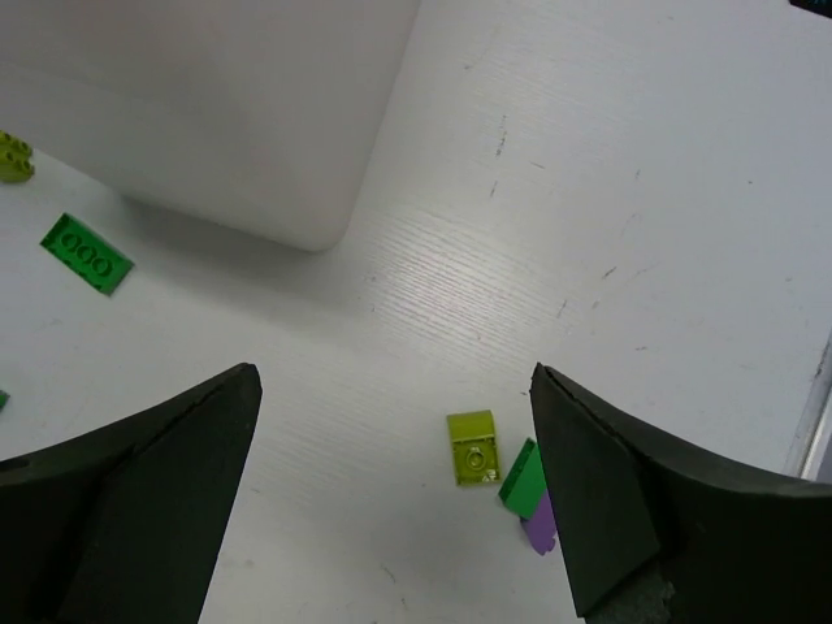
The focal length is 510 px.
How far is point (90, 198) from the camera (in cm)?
40.0
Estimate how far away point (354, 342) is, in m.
0.38
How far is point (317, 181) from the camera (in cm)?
28.7
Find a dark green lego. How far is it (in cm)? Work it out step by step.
Location: (70, 241)
Edge pixels: (74, 271), (99, 238)
Apparent span = √((99 − 74)² + (271 − 238)²) = 41 px
Physical span ≈ 3.2 cm
Depth = focal length × physical span / apparent span = 510 × 3.2 / 41 = 39.8 cm
